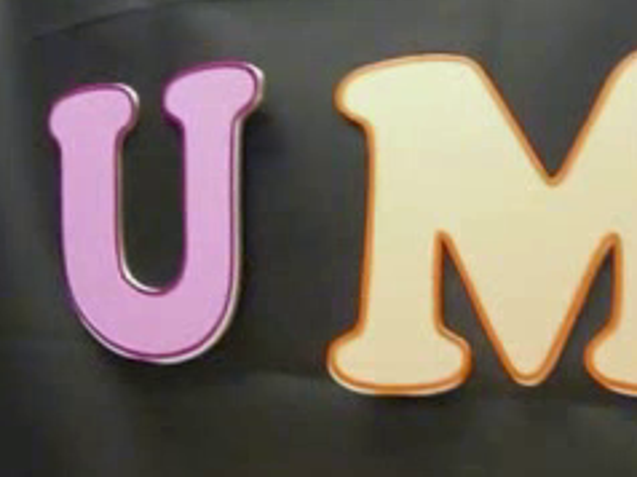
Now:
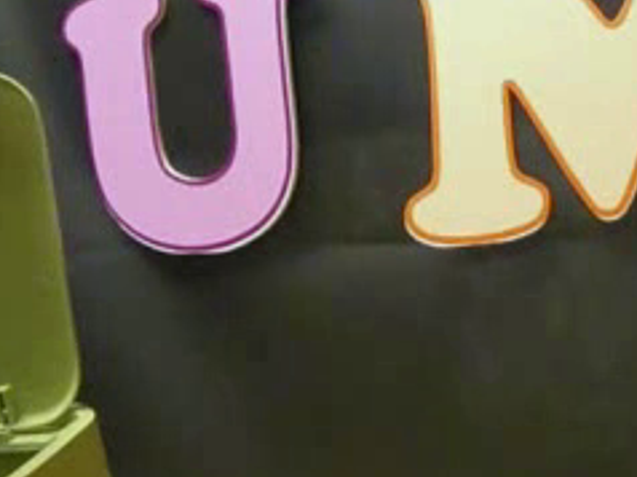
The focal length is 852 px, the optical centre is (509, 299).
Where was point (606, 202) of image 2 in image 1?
[525, 366]
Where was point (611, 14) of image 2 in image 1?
[553, 170]
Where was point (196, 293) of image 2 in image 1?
[144, 398]
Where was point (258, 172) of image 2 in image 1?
[203, 292]
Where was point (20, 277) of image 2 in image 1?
out of view
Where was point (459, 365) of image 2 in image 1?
out of view
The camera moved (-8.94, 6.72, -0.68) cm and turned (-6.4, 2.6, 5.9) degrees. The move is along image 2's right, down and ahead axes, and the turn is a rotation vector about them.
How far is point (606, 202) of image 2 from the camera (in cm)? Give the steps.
Same point in image 1: (525, 366)
Lens distortion: too large to triangulate
Depth by eye ≈ 64.9 cm
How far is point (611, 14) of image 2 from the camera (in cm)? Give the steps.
Same point in image 1: (553, 170)
Lens distortion: too large to triangulate
Depth by eye ≈ 63.5 cm
